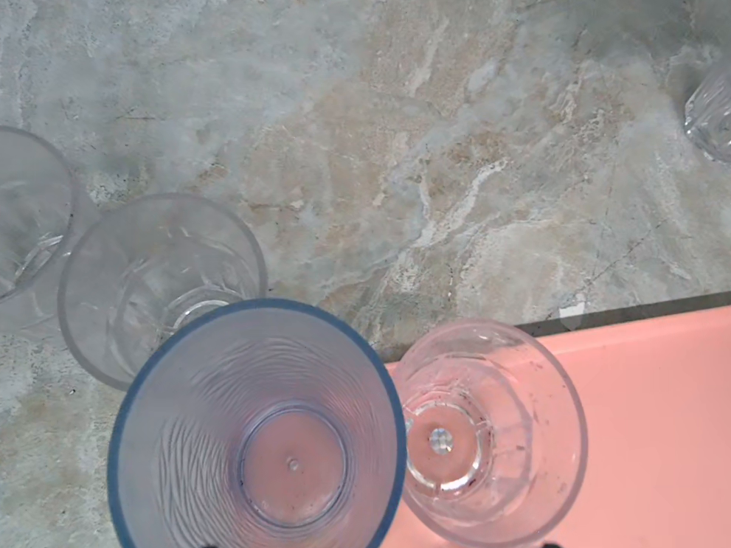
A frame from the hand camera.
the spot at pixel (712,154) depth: 36.1cm
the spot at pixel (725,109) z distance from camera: 34.9cm
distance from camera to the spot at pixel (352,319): 30.3cm
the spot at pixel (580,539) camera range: 26.8cm
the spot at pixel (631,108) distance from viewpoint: 37.2cm
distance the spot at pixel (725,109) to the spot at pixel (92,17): 46.0cm
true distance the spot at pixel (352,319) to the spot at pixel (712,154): 29.2cm
